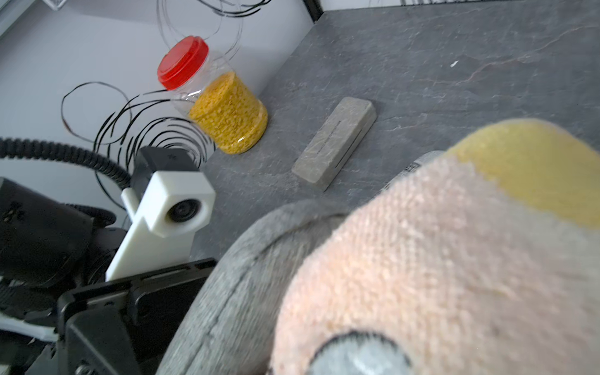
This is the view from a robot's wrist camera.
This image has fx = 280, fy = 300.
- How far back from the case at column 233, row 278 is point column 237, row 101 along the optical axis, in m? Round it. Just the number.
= 0.46
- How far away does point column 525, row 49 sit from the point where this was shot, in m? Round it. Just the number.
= 0.39
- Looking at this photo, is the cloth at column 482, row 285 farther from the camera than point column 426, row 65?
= No
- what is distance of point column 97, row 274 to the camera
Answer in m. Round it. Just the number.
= 0.22
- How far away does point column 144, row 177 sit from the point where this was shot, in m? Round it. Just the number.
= 0.17
